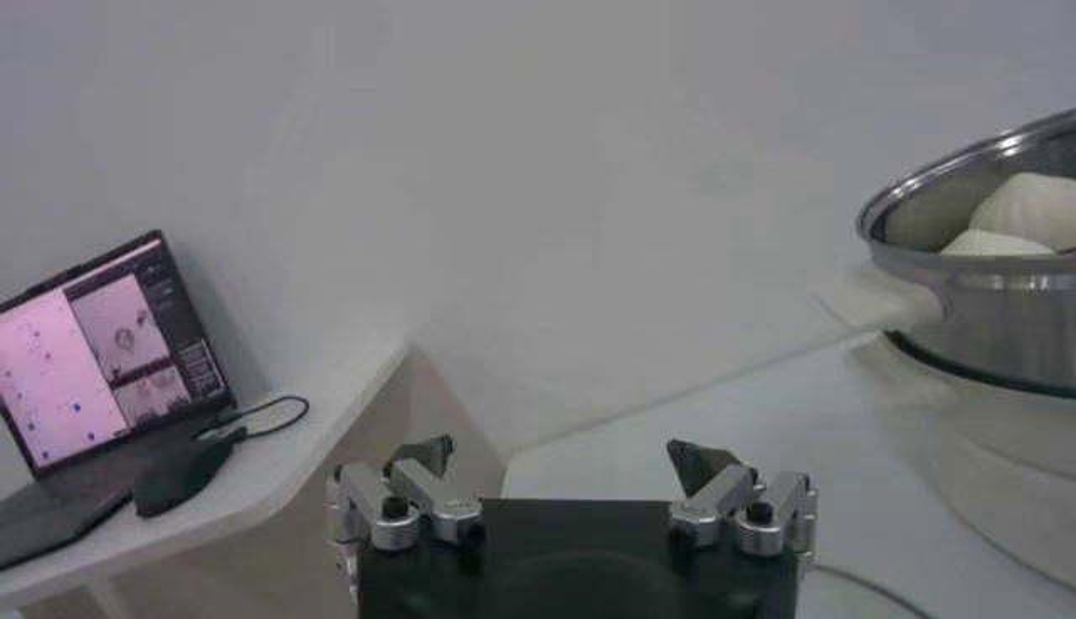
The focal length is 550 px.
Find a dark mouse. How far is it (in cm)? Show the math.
Pixel: (177, 478)
Edges: (135, 502), (244, 438)
Size in pixels = √((244 − 135)² + (502 − 438)²) = 126 px
Actual size ≈ 11.5 cm
Distance from the camera = focal length × actual size ÷ size in pixels = 550 × 11.5 ÷ 126 = 50.2 cm
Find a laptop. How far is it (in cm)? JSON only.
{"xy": [113, 387], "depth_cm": 75.0}
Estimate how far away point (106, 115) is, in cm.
67.9
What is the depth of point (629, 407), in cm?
72.5
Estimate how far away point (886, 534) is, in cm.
40.8
